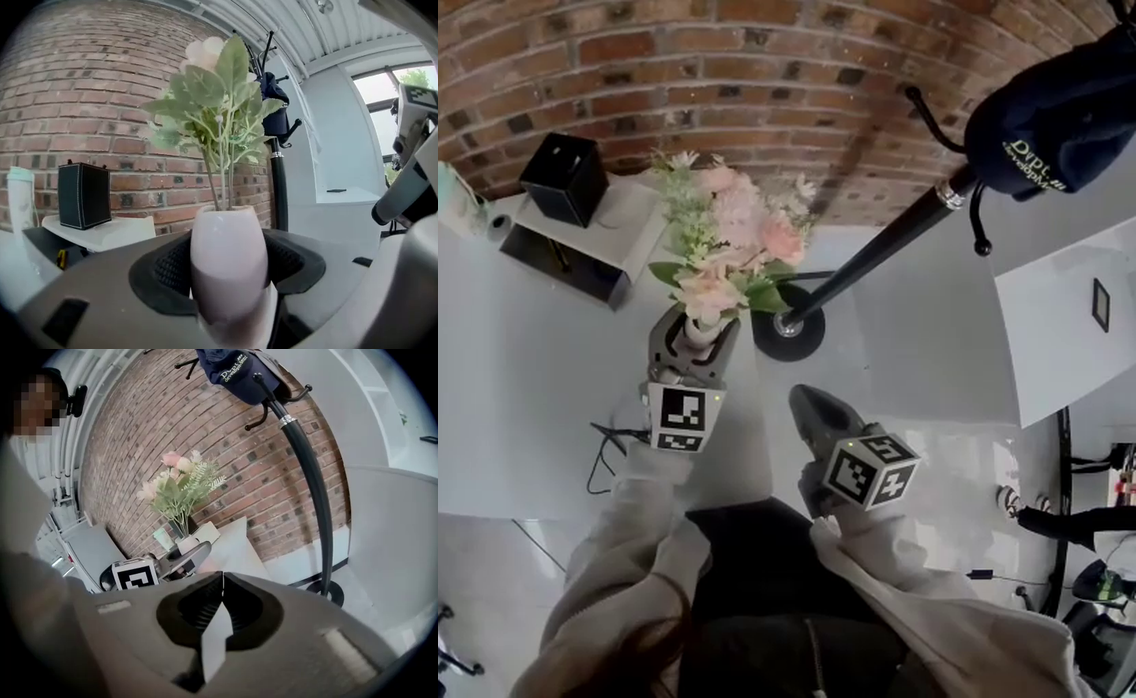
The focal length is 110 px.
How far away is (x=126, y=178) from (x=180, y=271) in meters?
0.368

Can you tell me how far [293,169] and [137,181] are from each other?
758 mm

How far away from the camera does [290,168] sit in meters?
0.618

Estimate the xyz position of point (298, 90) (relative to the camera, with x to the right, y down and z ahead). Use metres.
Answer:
(0.582, -0.646, 0.634)

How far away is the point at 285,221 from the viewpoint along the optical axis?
1.188ft

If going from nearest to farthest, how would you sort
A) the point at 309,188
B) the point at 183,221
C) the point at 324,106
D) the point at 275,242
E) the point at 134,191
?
the point at 275,242 < the point at 134,191 < the point at 183,221 < the point at 309,188 < the point at 324,106

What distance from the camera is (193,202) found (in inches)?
17.06

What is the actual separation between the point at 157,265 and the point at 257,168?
2.407 feet

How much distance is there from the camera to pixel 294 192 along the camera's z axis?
1.938 feet

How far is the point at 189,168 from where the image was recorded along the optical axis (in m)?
0.445

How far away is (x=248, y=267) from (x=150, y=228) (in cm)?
23.5

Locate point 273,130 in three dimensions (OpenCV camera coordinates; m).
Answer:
(0.200, -0.165, 0.379)

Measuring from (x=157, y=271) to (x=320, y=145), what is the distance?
1.822 metres

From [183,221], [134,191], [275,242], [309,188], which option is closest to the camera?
[275,242]

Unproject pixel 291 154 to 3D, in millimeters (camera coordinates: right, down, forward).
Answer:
(442, -125, 612)

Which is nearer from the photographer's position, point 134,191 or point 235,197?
point 134,191

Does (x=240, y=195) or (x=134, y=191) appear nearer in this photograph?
(x=134, y=191)

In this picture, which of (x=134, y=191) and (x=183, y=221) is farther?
(x=183, y=221)

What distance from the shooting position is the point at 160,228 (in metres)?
0.351

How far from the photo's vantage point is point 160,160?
0.385 m

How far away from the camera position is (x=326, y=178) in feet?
3.664

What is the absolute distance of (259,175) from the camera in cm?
71.6

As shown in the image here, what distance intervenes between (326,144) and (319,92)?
0.967 meters
